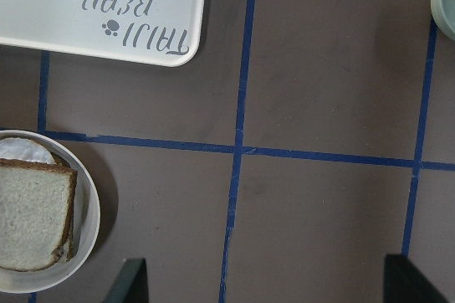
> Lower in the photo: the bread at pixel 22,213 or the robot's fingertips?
the robot's fingertips
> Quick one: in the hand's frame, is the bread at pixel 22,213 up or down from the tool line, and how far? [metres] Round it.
0.07 metres down
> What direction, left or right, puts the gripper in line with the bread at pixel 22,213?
left
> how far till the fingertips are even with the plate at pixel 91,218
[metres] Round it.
0.32 metres
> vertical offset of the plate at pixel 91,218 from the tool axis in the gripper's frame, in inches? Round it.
4 inches down
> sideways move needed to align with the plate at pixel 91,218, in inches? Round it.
8 inches left
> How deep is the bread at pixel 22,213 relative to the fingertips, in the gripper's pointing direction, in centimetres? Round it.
29 centimetres
